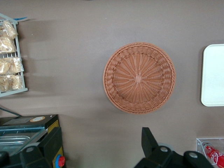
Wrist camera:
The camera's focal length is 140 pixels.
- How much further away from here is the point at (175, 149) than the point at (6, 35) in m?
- 0.09 metres
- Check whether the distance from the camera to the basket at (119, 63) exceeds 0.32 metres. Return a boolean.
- true
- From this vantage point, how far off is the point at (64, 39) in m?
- 0.60 metres
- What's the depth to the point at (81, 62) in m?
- 0.61 metres
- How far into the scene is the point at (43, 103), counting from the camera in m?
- 0.65 metres
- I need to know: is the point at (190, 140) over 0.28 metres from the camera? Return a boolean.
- true
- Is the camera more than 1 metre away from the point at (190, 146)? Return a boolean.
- false
